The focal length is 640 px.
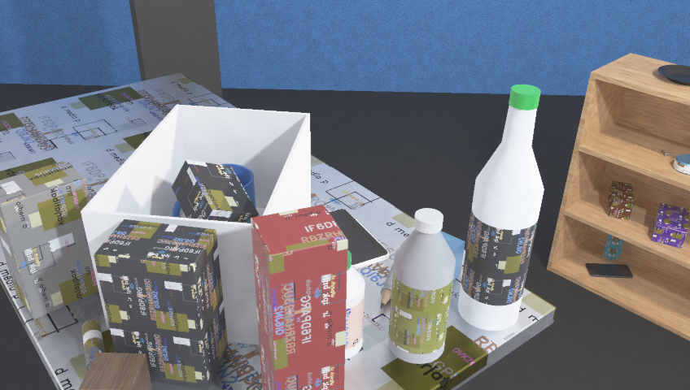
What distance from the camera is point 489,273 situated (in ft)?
2.462

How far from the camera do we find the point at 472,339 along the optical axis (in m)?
0.778

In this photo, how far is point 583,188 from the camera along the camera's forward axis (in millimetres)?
2331

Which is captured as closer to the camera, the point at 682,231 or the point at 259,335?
the point at 259,335

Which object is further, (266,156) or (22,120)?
(22,120)

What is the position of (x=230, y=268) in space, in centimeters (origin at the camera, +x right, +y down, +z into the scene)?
(-12.6, 8.1, 70.9)

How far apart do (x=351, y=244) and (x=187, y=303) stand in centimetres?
33.4

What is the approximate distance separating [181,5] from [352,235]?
1224 millimetres

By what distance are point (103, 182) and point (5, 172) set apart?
0.181 m

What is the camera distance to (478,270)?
75.8 cm

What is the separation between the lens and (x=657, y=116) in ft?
7.240

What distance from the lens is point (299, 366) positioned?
2.010ft

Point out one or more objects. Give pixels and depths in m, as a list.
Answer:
- battery [92, 340]: 0.735 m
- box [212, 193]: 0.768 m
- bottle [421, 291]: 0.687 m

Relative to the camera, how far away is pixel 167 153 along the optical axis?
0.918 m

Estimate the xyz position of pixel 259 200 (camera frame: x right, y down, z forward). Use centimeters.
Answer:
(-13.4, 0.8, 101.4)

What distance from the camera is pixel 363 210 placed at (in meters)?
1.025

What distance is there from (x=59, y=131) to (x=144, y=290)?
0.743 metres

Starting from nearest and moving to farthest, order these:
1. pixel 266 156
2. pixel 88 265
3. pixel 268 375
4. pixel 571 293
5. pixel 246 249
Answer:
pixel 268 375 → pixel 246 249 → pixel 88 265 → pixel 266 156 → pixel 571 293
